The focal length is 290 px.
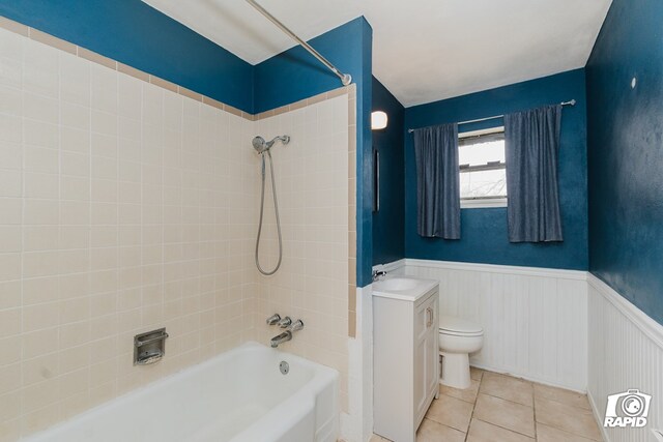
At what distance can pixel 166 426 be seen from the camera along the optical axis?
148 centimetres

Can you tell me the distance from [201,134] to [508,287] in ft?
8.65

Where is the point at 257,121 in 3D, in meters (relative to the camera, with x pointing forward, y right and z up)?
(2.09, -0.54, 0.72)

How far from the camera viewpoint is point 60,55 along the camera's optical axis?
4.03 ft

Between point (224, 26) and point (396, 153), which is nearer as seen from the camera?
point (224, 26)

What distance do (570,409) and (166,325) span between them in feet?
8.71

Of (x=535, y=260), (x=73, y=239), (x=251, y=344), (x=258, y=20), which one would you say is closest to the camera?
(x=73, y=239)

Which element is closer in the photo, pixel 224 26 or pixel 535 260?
pixel 224 26

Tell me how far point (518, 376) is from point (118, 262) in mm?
2966

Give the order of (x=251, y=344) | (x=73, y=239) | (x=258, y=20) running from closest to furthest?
(x=73, y=239), (x=258, y=20), (x=251, y=344)

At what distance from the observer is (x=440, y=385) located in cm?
227

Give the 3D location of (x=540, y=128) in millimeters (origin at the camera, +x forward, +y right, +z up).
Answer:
(2266, 1640, 724)

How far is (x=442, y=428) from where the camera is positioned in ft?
5.91

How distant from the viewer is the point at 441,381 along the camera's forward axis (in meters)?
2.29

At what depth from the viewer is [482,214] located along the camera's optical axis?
2566 millimetres

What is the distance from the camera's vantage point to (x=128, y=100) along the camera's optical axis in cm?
144

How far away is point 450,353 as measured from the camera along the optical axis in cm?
225

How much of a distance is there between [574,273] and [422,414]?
1576 millimetres

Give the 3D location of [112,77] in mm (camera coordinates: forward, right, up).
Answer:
(1379, -1047, 688)

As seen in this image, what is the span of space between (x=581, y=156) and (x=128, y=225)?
304cm

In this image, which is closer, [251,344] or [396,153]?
[251,344]

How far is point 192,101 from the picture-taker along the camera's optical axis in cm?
171

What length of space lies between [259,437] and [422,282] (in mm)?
1419
